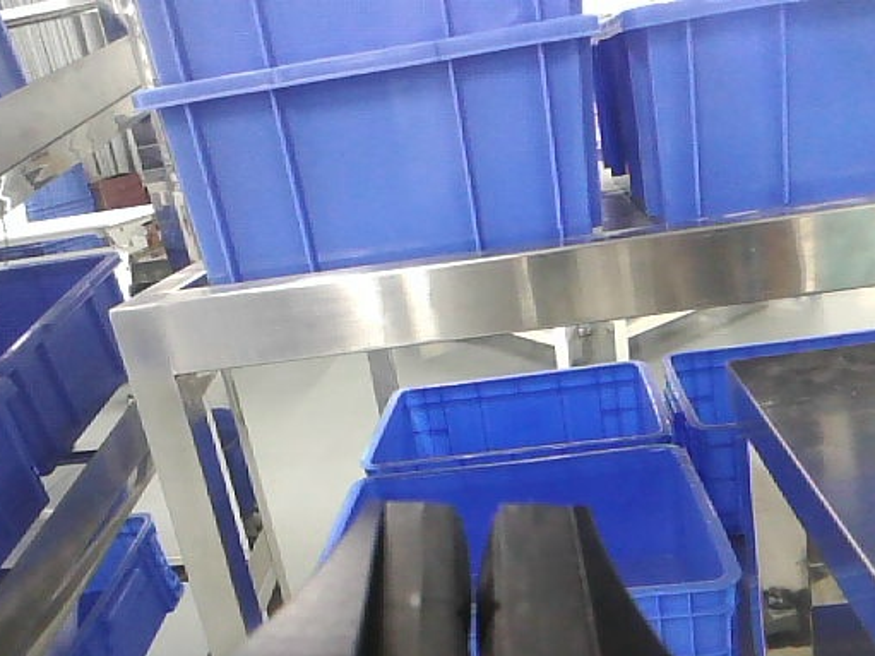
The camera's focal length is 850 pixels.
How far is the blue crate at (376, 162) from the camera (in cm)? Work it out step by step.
Real size ≈ 31.3 cm
Opposite edges: (187, 195), (590, 125)
Size in the image = √((590 - 187)² + (195 - 125)²) = 409 px
Distance from the camera = focal length × real size / size in the image = 850 × 31.3 / 409 = 65.0 cm
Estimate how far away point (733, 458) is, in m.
1.05
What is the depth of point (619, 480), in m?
1.10
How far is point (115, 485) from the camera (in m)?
1.14
